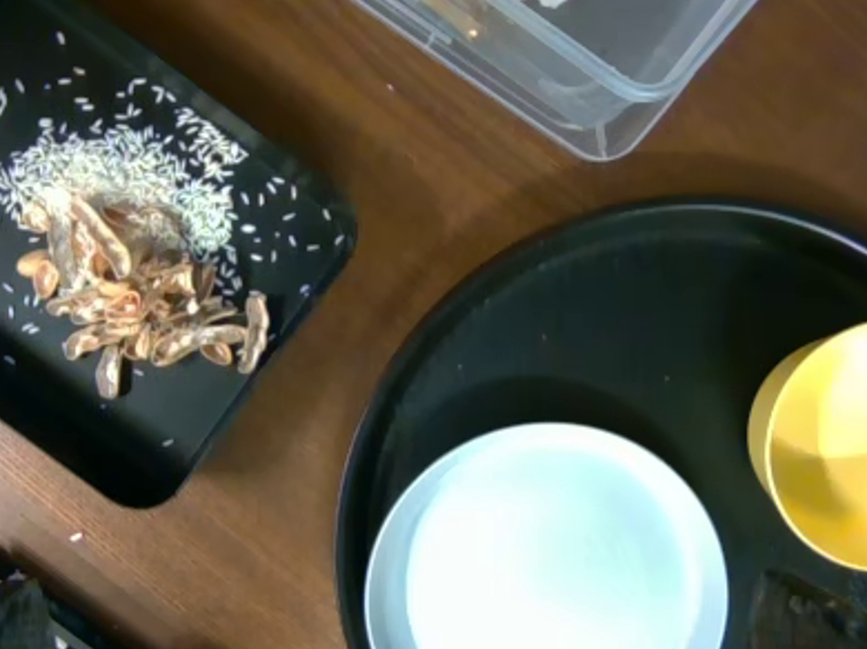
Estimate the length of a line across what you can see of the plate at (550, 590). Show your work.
True size ≈ 18.7 cm
Opposite edges: (365, 588), (728, 588)
Size in the image = 728 − 365 = 363 px
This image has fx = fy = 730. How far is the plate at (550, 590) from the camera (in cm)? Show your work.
Distance from the camera = focal length × true size ÷ size in the image = 730 × 18.7 ÷ 363 = 37.6 cm
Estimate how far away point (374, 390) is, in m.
0.387
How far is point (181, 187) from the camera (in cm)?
37.6
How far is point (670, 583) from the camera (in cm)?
38.6
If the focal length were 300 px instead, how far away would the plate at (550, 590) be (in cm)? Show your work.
Distance from the camera = focal length × true size ÷ size in the image = 300 × 18.7 ÷ 363 = 15.5 cm
